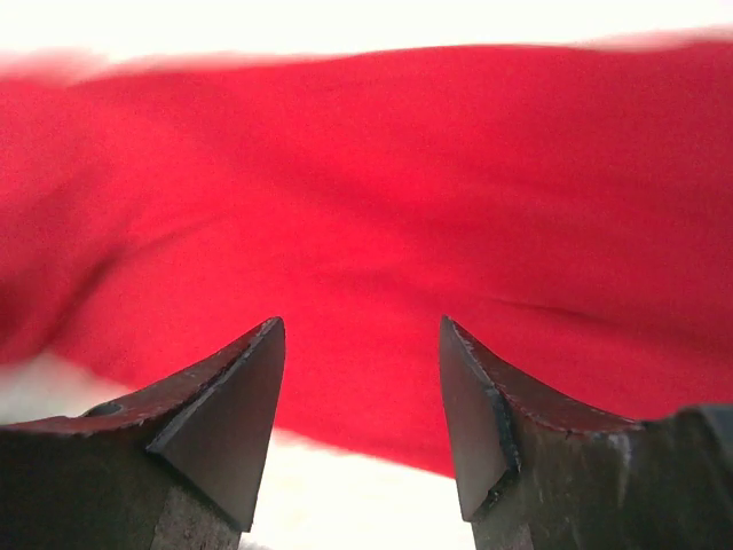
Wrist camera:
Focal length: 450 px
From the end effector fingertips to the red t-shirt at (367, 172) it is 0.106 m.
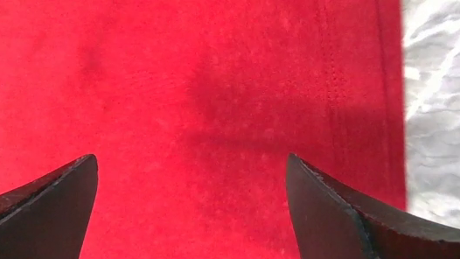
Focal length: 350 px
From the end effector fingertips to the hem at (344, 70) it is 0.085 m.
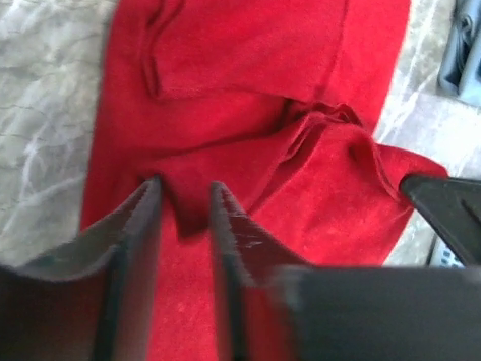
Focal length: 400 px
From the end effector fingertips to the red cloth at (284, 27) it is 0.107 m.
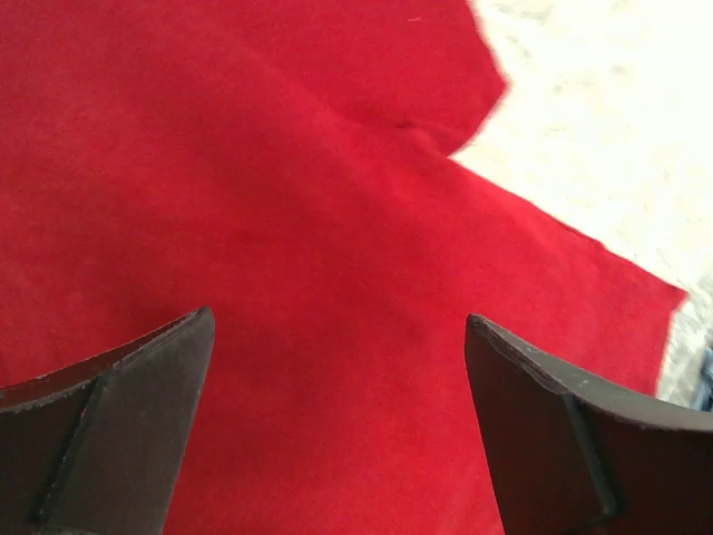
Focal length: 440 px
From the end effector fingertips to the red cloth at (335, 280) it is 0.106 m.
